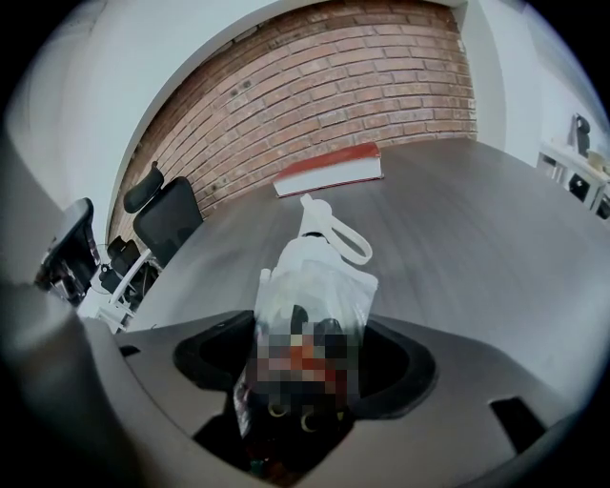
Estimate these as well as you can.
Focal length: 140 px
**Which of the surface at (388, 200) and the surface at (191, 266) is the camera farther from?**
surface at (191, 266)

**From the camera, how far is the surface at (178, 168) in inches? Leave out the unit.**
26.9

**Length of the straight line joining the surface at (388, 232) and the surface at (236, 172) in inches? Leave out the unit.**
32.0

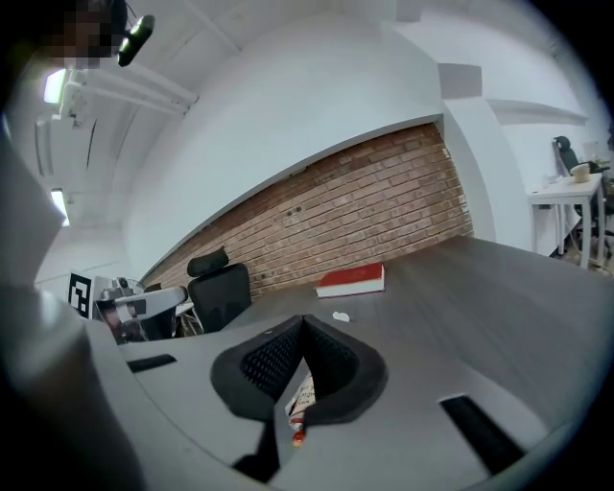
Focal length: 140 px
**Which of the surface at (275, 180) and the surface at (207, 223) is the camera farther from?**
surface at (207, 223)

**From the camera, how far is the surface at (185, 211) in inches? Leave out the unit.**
44.5

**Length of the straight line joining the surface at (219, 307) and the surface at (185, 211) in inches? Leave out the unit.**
37.7

